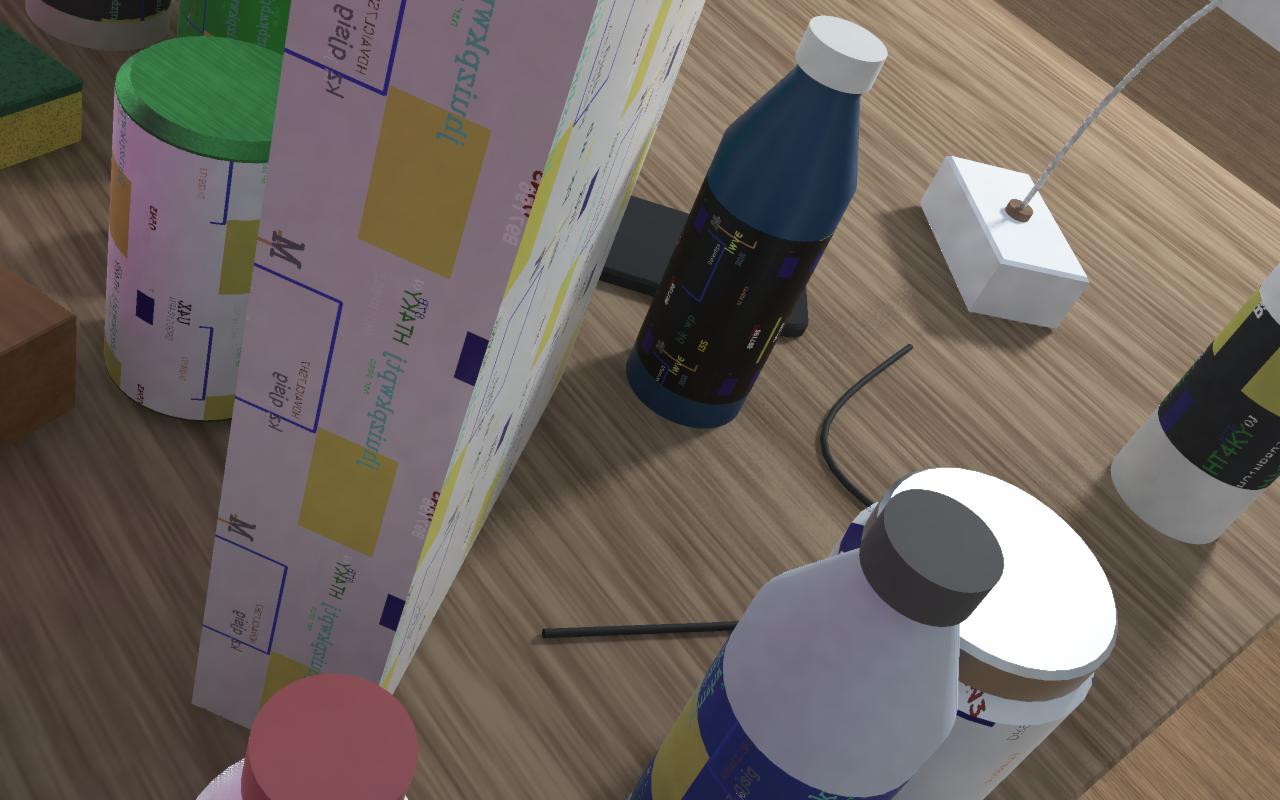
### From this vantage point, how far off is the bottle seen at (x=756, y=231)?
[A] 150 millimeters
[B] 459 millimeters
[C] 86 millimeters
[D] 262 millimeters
[B] 459 millimeters

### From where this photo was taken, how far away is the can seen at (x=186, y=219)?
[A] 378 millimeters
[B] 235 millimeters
[A] 378 millimeters

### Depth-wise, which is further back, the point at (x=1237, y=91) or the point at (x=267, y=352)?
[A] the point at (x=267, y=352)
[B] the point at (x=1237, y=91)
[B] the point at (x=1237, y=91)

